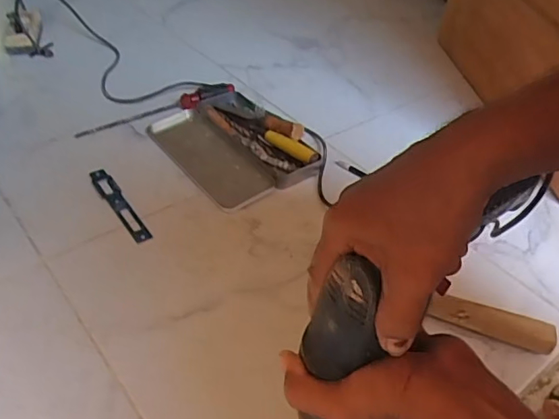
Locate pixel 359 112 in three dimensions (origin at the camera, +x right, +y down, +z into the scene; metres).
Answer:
(0.158, -0.192, 1.038)

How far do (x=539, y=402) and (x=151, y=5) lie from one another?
4.024 ft

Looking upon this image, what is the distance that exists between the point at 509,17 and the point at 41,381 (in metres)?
1.003

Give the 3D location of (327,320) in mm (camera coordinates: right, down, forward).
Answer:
(32, 74, 350)

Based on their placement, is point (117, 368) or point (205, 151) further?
point (205, 151)

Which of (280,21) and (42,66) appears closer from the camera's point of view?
(42,66)

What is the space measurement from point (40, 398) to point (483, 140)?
51.8 centimetres

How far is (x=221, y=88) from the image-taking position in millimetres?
1013

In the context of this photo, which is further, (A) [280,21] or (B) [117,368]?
(A) [280,21]

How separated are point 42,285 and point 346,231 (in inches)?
19.78

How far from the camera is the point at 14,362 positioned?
0.595 m

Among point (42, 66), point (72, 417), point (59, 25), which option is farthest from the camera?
point (59, 25)

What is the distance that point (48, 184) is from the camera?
32.01 inches

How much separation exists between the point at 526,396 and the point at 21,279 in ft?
2.087

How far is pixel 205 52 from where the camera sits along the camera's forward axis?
1179mm

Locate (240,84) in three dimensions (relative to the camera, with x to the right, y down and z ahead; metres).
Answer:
(-0.080, -0.256, 1.080)

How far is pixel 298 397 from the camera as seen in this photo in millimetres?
366

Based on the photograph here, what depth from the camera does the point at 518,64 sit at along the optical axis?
0.986 m

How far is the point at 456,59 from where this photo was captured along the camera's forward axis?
1149 mm

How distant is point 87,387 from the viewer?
1.896 ft

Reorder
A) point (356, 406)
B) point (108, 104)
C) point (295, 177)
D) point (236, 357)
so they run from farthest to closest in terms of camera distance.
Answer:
1. point (108, 104)
2. point (295, 177)
3. point (236, 357)
4. point (356, 406)

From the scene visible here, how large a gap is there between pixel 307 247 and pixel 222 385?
0.779 feet

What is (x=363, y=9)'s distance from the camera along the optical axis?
1.432 m
